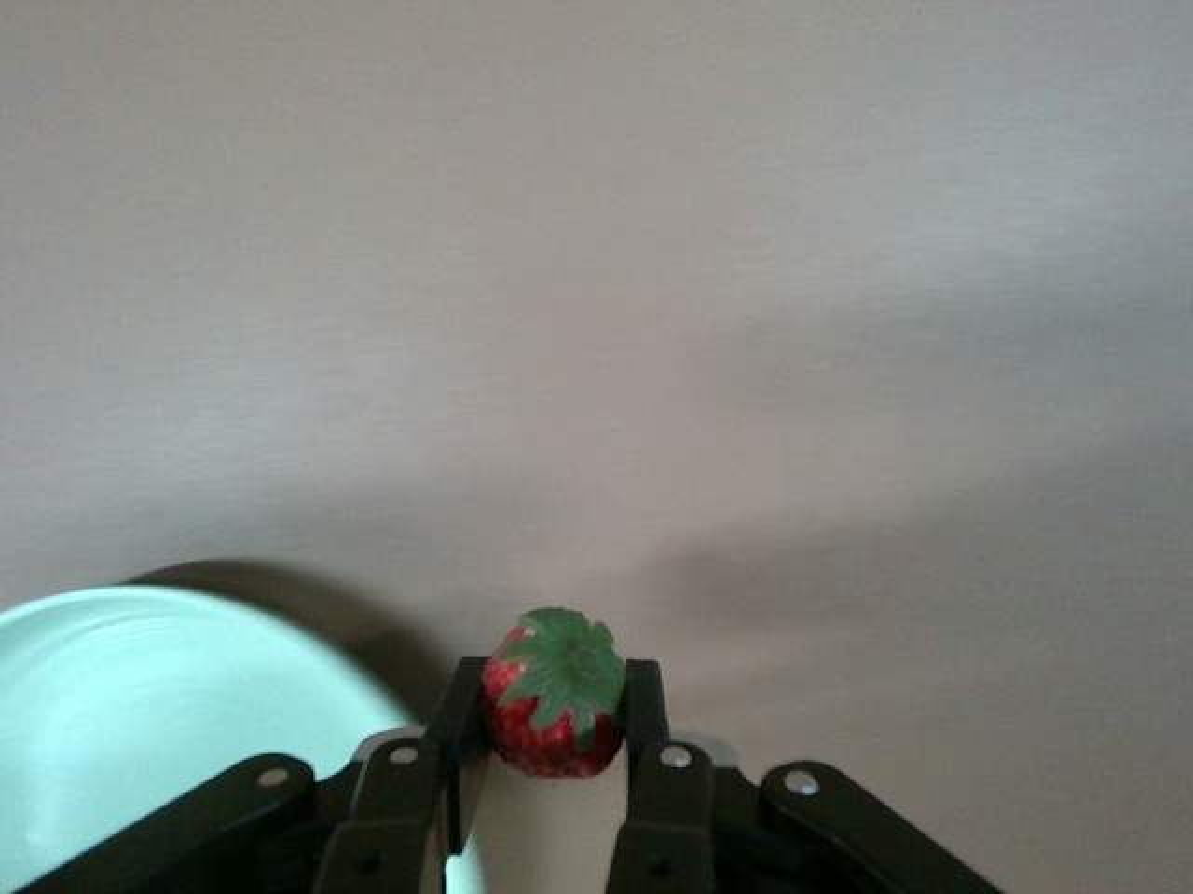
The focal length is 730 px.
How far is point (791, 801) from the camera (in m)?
0.105
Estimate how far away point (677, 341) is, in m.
0.216
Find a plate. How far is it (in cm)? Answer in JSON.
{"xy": [142, 699], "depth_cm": 23.3}
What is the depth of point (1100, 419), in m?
0.211
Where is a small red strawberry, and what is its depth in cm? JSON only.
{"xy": [554, 699], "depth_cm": 13.3}
